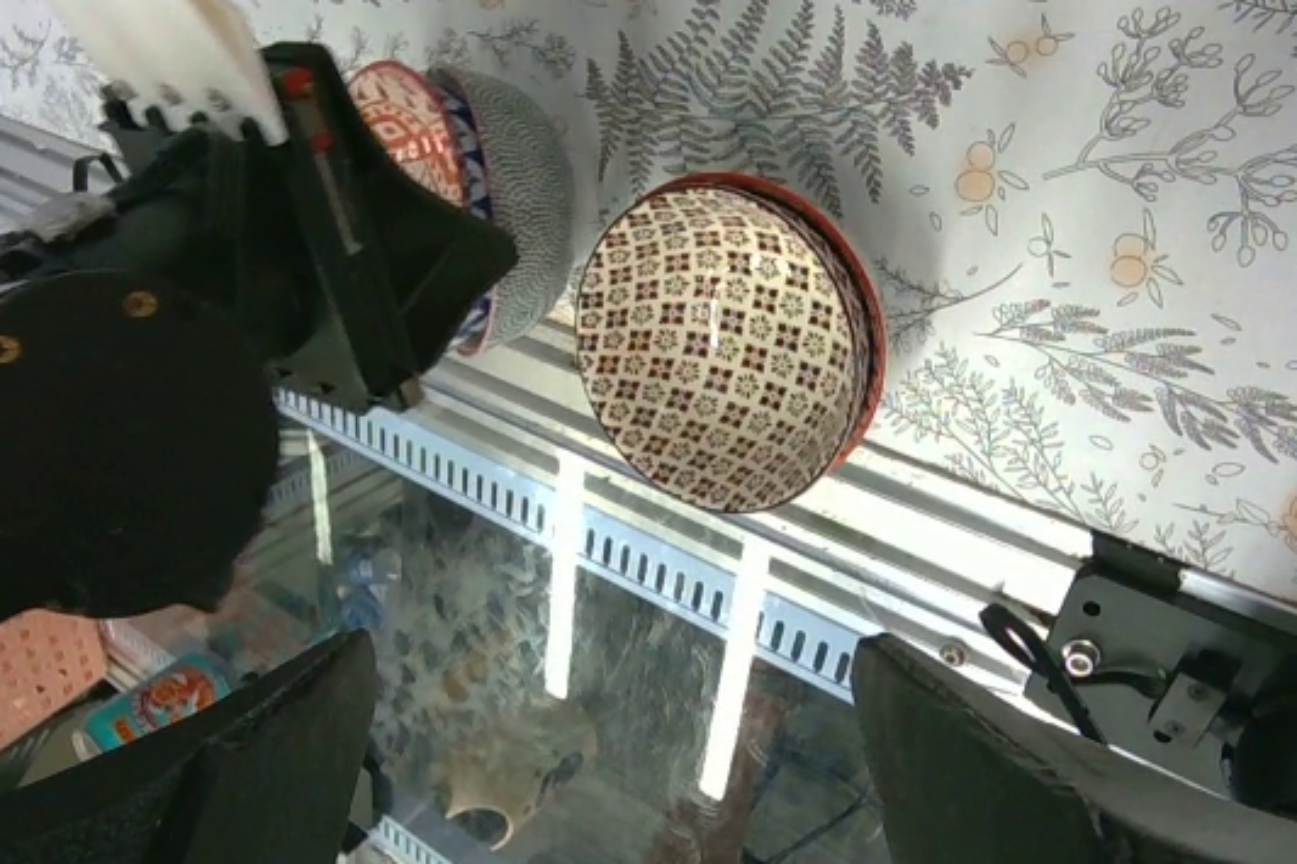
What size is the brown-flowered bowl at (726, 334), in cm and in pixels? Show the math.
Real span ~ 11.4 cm
Opposite edges: (633, 208), (815, 481)
Span in the image = sqrt((815 - 633)**2 + (481 - 208)**2) = 328 px
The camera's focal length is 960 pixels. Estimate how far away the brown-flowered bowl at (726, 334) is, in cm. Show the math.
Depth = focal length * real span / span in the image = 960 * 11.4 / 328 = 33.4 cm
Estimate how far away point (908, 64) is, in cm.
32.8
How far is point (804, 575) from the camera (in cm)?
43.6
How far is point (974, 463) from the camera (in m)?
0.370
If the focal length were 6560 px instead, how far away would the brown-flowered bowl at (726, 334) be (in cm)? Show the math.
Depth = focal length * real span / span in the image = 6560 * 11.4 / 328 = 228.0 cm
